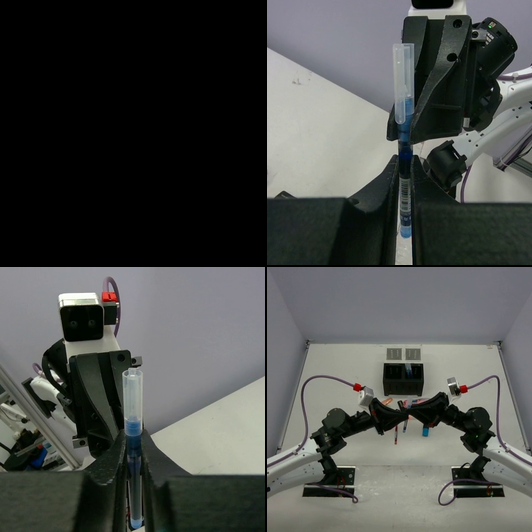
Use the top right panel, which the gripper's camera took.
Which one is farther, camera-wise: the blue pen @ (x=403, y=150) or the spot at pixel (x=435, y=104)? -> The spot at pixel (x=435, y=104)
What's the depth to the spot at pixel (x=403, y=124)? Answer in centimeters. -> Around 13.0 centimeters
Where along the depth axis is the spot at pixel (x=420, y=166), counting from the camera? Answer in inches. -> Around 5.1 inches
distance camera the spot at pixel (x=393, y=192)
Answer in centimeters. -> Around 10.6 centimeters
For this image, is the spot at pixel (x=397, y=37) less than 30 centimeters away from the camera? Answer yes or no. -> No
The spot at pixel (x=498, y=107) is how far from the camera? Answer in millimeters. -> Around 352 millimeters
